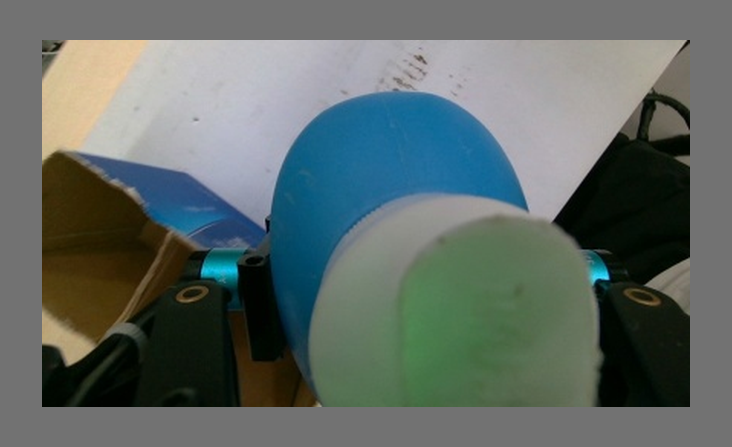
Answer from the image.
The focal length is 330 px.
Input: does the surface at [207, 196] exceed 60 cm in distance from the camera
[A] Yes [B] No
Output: B
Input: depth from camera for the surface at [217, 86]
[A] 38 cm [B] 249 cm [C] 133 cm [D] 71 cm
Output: A
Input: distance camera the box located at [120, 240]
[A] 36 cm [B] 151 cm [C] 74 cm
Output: A
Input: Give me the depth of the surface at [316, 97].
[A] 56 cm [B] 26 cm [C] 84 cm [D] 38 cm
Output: D
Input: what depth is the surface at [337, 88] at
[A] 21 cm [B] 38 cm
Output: B
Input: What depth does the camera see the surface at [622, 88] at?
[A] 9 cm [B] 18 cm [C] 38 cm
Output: C
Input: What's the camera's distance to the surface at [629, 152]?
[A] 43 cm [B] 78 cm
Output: A
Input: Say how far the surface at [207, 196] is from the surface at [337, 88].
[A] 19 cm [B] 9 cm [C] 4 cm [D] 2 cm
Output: A
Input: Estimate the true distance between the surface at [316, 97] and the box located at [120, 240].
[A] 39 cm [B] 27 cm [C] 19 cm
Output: B
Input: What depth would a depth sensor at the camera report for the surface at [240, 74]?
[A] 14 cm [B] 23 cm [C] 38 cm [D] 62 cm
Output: C
